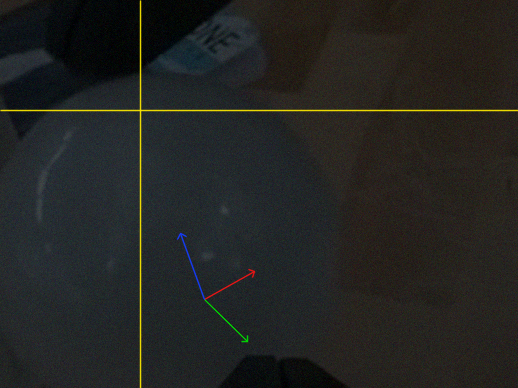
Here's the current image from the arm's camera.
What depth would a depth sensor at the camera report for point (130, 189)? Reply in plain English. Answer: The distance between the lens and point (130, 189) is 10.9cm.
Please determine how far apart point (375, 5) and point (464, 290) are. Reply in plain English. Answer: The 3D distance between point (375, 5) and point (464, 290) comes to 19.0cm.
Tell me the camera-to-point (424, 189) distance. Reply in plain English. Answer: From the lens, point (424, 189) is about 30.3cm away.
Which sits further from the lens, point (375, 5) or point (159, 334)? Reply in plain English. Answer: When point (159, 334) and point (375, 5) are compared by camera distance, the farther is point (375, 5).
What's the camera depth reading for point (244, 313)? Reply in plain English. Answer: Looking through the camera, point (244, 313) is about 11.2cm away.
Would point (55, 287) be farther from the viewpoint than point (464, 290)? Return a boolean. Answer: false
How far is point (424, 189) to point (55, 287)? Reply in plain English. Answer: The distance separating point (424, 189) and point (55, 287) is roughly 21.7cm.
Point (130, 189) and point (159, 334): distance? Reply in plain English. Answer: The segment joining point (130, 189) and point (159, 334) has a length of 2.1cm.
